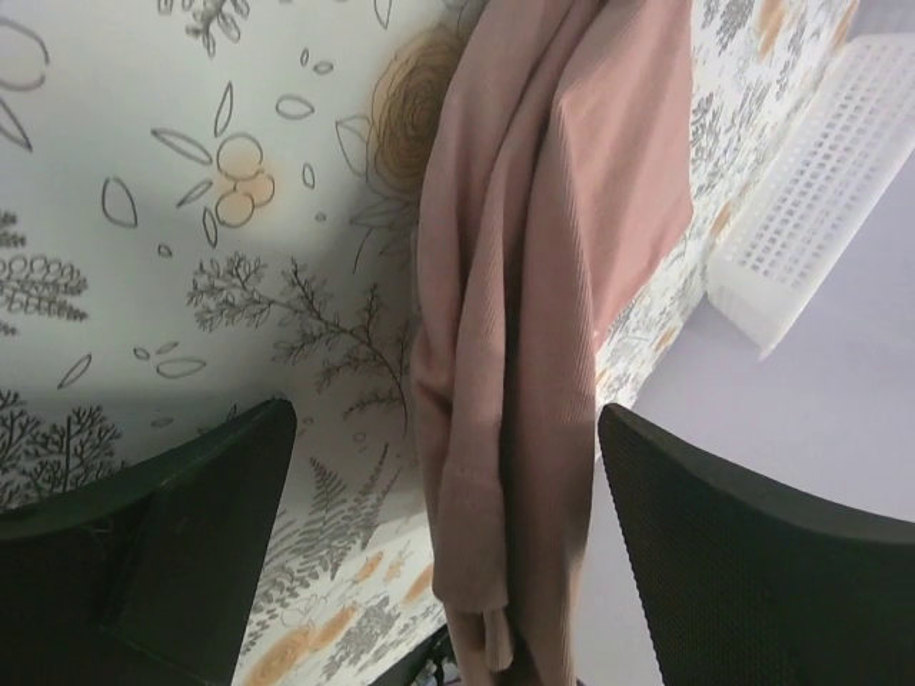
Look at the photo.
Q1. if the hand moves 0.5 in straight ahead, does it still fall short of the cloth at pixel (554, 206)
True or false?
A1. True.

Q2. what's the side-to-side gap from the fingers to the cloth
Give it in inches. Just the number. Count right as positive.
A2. 1.0

